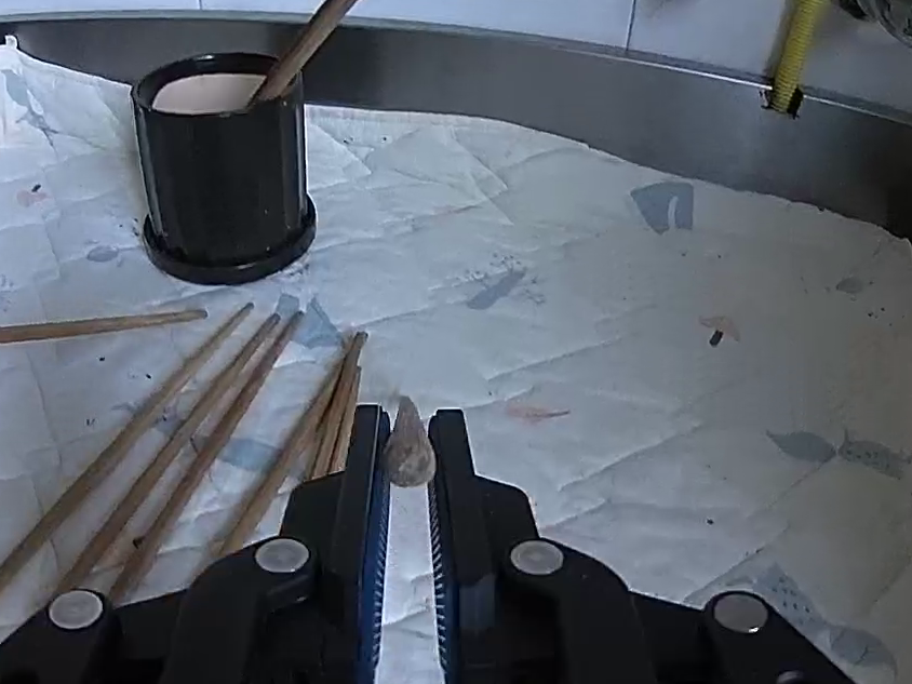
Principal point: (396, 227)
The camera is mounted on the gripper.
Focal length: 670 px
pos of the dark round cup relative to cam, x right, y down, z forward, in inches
(-3.8, -1.8, 13.6)

